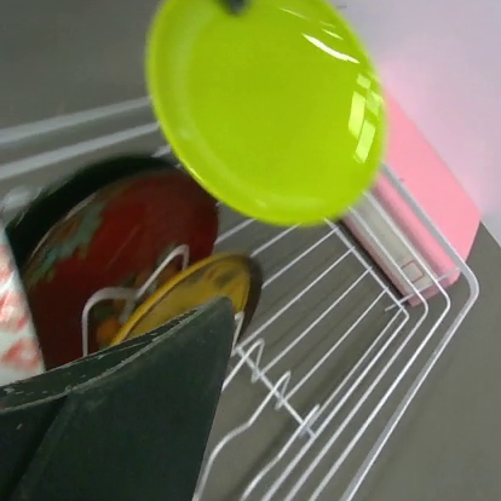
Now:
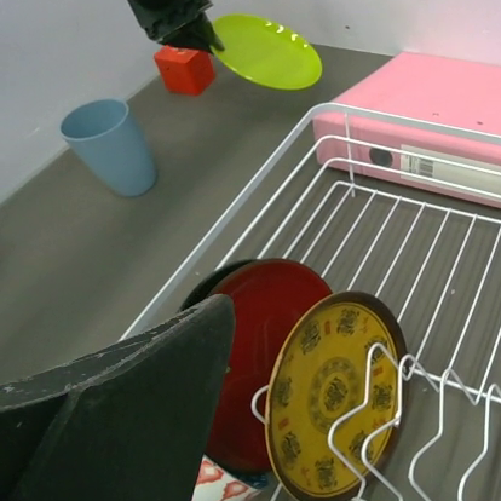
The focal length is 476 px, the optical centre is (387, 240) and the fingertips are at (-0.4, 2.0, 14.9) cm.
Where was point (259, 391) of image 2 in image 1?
[101, 292]
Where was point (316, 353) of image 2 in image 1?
[187, 292]
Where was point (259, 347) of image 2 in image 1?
[127, 249]
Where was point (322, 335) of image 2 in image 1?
[202, 279]
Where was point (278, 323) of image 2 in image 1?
[159, 239]
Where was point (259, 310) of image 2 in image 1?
[153, 216]
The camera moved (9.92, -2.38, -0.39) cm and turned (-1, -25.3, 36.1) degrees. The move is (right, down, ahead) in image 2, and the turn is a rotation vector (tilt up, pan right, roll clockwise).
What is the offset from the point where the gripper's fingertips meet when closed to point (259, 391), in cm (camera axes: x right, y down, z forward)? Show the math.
Match in image 1: (101, 292)
Lens distortion: small
Without the rotation = (101, 292) rotated by (1, 25.3, -36.1) degrees = (397, 357)
Disparity in x = 397 - 259 = 138 px
Pixels from centre = 397 - 387 = 10 px
Depth = (focal length * move right - pixels from centre * move ahead) / disparity = (476 * 9.92 - 10 * (-0.39)) / 138 = (4721.92 - (-3.9)) / 138 = 4725.82 / 138 = 34.2 cm
Right of the camera ~ -9.2 cm
Down from the camera ~ 11.0 cm
Offset = (right, down, depth) - fingertips = (-9.2, 11.0, 34.2) - (-0.4, 2.0, 14.9) = (-8.8, 9.0, 19.3) cm
Is that point where the fingertips would close? no
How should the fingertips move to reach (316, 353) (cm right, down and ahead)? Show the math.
Match in image 1: (187, 292)
Lens distortion: small
Without the rotation = (187, 292) rotated by (1, 25.3, -36.1) degrees = (456, 320)
Disparity in x = 456 - 316 = 140 px
Pixels from centre = 456 - 387 = 69 px
Depth = (focal length * move right - pixels from centre * move ahead) / disparity = (476 * 9.92 - 69 * (-0.39)) / 140 = (4721.92 - (-26.91)) / 140 = 4748.83 / 140 = 33.9 cm
Right of the camera = (x - centre x) * depth / focal length = (316 - 387) * 33.9 / 476 = -5.1 cm
Down from the camera = (y - centre y) * depth / focal length = (353 - 240) * 33.9 / 476 = 8.0 cm
Offset = (right, down, depth) - fingertips = (-5.1, 8.0, 33.9) - (-0.4, 2.0, 14.9) = (-4.7, 6.0, 19.0) cm
Is that point where the fingertips would close? no
